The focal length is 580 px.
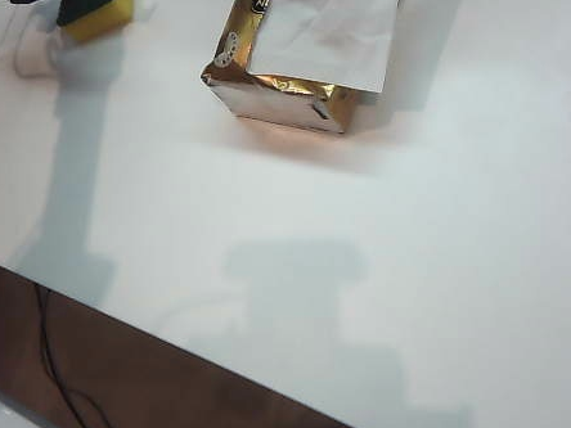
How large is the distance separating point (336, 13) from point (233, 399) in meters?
1.08

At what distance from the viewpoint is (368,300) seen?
359mm

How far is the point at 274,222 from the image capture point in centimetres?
40.8

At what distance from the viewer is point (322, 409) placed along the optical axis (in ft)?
1.15

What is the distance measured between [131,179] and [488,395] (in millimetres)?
321

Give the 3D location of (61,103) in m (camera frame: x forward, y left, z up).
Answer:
(0.565, 0.217, 0.107)

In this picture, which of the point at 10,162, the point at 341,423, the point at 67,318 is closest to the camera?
the point at 341,423

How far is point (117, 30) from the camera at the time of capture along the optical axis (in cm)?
55.6

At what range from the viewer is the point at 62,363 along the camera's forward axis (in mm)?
1573

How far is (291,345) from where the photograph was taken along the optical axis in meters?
0.37

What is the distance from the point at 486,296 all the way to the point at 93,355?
4.572 ft

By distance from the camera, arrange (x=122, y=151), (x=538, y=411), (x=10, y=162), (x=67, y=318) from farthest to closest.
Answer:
(x=67, y=318) → (x=10, y=162) → (x=122, y=151) → (x=538, y=411)

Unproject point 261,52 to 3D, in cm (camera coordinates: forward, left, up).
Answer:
(37.9, 1.5, 10.3)

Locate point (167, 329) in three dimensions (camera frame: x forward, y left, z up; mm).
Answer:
(423, 87, -85)

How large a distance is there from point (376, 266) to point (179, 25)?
292mm

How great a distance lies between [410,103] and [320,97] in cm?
6.5

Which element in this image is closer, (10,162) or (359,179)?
(359,179)

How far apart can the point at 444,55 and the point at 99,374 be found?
4.468ft

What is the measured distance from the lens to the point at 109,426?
1.43 meters

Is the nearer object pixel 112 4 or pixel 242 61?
pixel 242 61

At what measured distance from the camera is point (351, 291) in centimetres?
36.6

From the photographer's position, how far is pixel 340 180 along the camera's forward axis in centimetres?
39.5

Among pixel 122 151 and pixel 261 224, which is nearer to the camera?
pixel 261 224
